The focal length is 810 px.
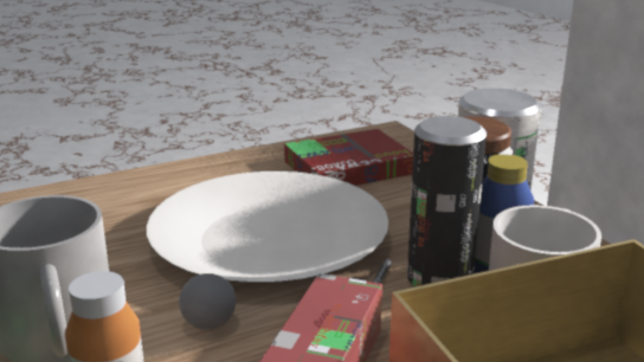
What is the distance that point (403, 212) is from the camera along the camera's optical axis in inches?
30.07

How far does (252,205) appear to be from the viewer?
2.510 feet

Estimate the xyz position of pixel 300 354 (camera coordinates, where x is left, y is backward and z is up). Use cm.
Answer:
(1.3, -49.5, -10.7)

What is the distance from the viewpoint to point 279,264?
667 mm

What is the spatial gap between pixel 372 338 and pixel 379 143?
1.115 feet

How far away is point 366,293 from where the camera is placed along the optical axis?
0.558 metres

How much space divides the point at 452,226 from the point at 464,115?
15.5 centimetres

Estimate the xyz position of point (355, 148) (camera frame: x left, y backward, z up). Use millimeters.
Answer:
(-36, -853, 34)

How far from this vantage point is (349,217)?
0.731 m

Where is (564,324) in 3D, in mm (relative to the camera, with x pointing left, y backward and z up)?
(-167, -548, -99)

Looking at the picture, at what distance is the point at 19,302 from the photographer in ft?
1.745

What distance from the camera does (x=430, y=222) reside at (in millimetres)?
602

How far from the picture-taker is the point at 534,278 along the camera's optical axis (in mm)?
520

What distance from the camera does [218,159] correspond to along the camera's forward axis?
882 millimetres
